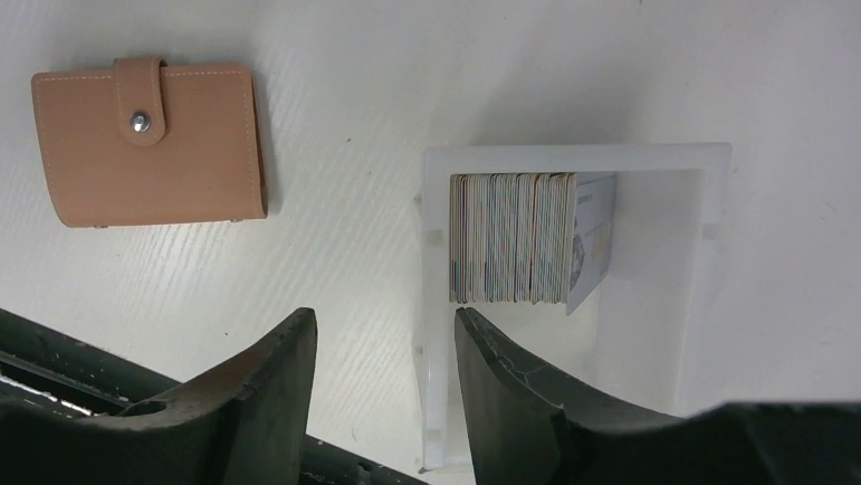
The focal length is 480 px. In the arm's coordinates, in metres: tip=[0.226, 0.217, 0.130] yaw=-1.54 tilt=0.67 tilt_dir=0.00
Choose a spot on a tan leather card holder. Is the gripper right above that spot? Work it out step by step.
Tan leather card holder: pixel (146, 125)
Going straight down, the gripper lands at: (381, 244)
Offset right in the image: about -0.112 m
Offset up in the image: about 0.063 m
Image right, in the arm's axes = (cos(yaw), sin(yaw)) = (cos(-1.54), sin(-1.54)) = (0.031, -1.000)
Image up, in the arm's axes = (-sin(yaw), cos(yaw)) = (1.000, 0.031)
Move = offset right * image right + offset up * image up = -0.112 * (0.031, -1.000) + 0.063 * (1.000, 0.031) = (0.060, 0.114) m
Target = tip + move = (0.226, 0.217) + (0.060, 0.114) = (0.286, 0.331) m
Distance to move = sqrt(0.060^2 + 0.114^2) = 0.129 m
Lined up (within 0.02 m)? 0.129 >= 0.02, so no
